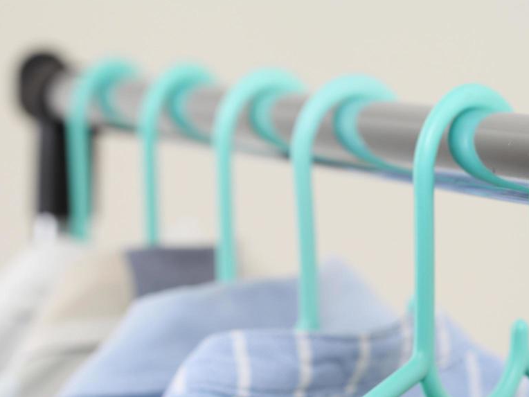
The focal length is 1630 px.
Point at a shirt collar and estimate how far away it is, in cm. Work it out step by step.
Position in the image: (212, 315)
Opposite edges: (69, 382), (365, 285)
Span in pixels = sqrt((365 - 69)^2 + (382 - 285)^2) = 311 px
True span: about 14.4 cm
Depth = focal length * true span / span in pixels = 1630 * 14.4 / 311 = 75.5 cm
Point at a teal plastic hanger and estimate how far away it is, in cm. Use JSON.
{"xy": [428, 317], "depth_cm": 56.4}
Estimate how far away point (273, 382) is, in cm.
65.9
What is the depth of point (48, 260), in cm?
98.6
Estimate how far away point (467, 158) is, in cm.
55.8
